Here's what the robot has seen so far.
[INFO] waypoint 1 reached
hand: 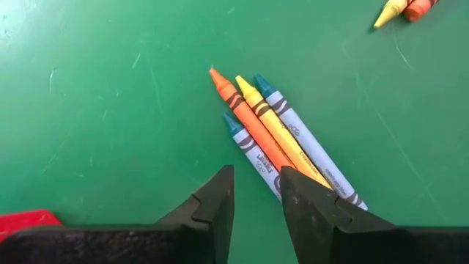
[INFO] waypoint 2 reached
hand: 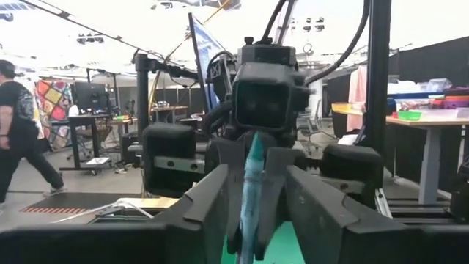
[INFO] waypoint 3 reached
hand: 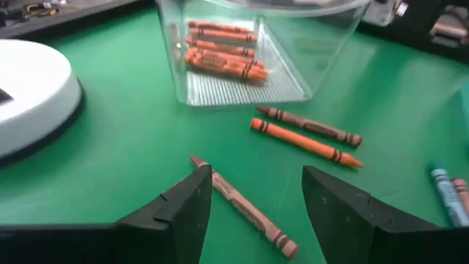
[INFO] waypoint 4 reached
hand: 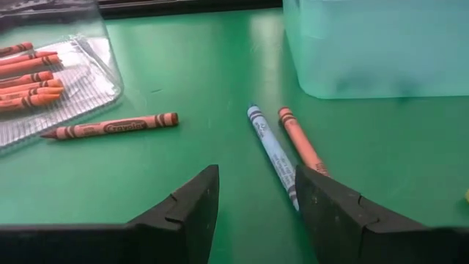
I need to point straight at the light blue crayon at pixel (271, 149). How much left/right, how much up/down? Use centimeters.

0.9 centimetres right / 0.2 centimetres up

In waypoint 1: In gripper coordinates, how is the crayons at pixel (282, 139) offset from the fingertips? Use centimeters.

1.3 centimetres right / 1.1 centimetres up / 1.8 centimetres forward

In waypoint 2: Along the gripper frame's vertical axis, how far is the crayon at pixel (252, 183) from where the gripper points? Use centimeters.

0.9 centimetres down

